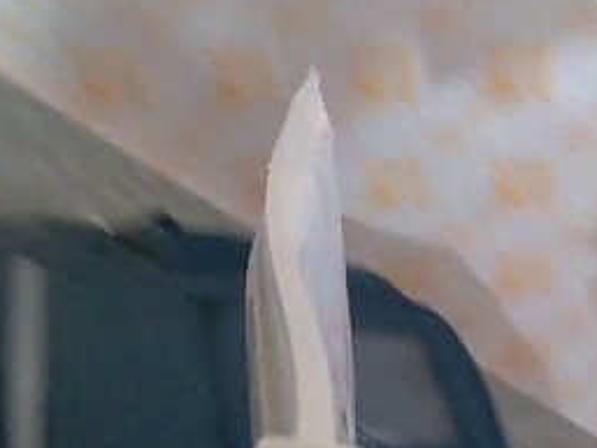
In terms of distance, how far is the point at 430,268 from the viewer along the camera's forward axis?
0.756m

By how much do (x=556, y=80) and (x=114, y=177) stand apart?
31.3 cm

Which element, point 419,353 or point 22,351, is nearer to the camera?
point 22,351

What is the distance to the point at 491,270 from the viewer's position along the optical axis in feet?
2.474

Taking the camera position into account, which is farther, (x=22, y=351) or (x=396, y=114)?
(x=396, y=114)

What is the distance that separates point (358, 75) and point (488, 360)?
1.035 ft

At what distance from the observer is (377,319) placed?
1.905 ft

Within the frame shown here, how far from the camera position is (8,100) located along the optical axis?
0.637 m

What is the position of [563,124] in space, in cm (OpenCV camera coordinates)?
(18.9, -7.0, 66.1)

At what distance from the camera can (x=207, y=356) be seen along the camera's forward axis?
1.622ft

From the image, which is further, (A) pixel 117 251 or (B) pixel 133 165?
(B) pixel 133 165

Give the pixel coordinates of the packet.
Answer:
(293, 367)

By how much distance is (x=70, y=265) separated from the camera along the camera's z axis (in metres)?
0.468

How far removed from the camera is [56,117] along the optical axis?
25.92 inches

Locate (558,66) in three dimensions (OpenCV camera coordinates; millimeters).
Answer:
(176, -105, 632)

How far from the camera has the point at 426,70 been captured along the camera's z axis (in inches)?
25.23

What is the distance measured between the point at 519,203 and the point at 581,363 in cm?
20.1

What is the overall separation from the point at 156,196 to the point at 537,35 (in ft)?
0.939
